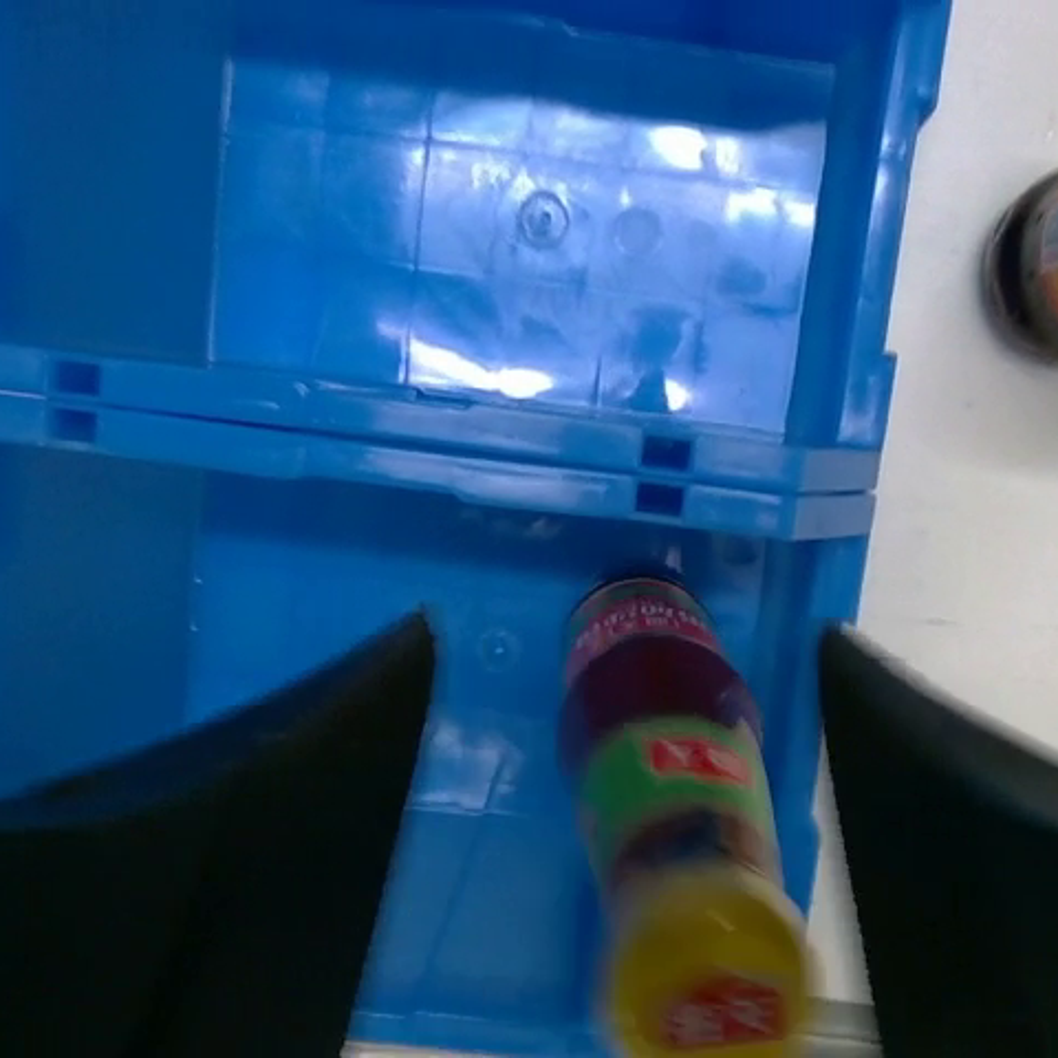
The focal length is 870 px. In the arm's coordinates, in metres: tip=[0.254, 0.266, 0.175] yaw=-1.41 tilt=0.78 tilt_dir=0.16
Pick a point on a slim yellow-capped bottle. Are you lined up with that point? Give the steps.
Slim yellow-capped bottle: pixel (664, 761)
Where the gripper would land if lowered straight down: (639, 537)
Offset right in the picture ≈ 0.007 m
Offset up in the picture ≈ -0.023 m
Picture right, in the arm's axes = (cos(yaw), sin(yaw)) = (cos(-1.41), sin(-1.41)) = (0.160, -0.987)
Picture up, in the arm's axes = (-sin(yaw), cos(yaw)) = (0.987, 0.160)
Move = offset right × picture right + offset up × picture up = 0.007 × (0.160, -0.987) + (-0.023) × (0.987, 0.160) = (-0.022, -0.011) m
Goal = tip + move = (0.254, 0.266) + (-0.022, -0.011) = (0.232, 0.255) m
Length of the move = √((-0.022)² + (-0.011)²) = 0.025 m
Lined up (within 0.02 m)? 0.025 ≥ 0.02, so no
